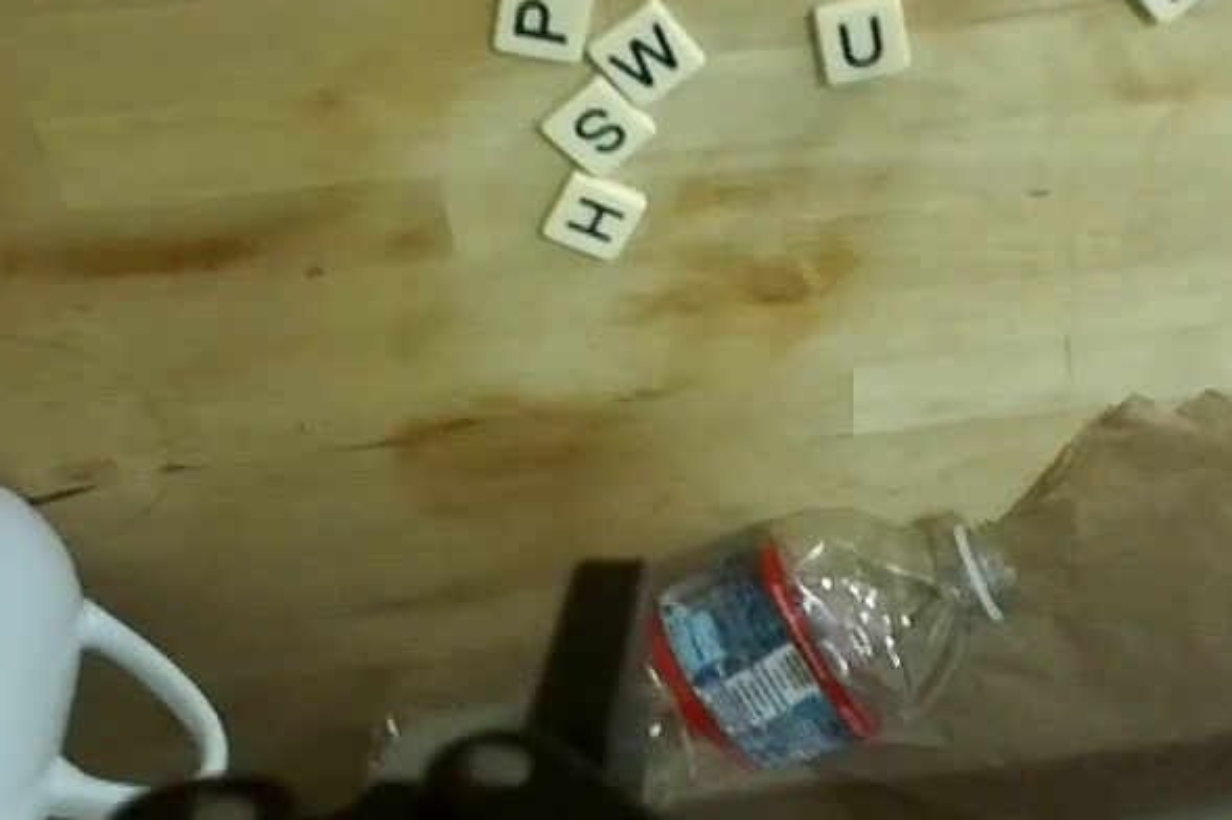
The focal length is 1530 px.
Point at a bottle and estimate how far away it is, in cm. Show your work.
Location: (812, 622)
Endpoints: (789, 515), (846, 745)
Size in the image = sqrt((846 - 789)^2 + (745 - 515)^2) = 237 px
Physical size: about 6.5 cm
Distance = focal length * physical size / size in the image = 1530 * 6.5 / 237 = 42.0 cm
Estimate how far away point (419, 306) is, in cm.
37.1
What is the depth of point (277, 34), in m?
0.320
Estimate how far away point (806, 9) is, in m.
0.332
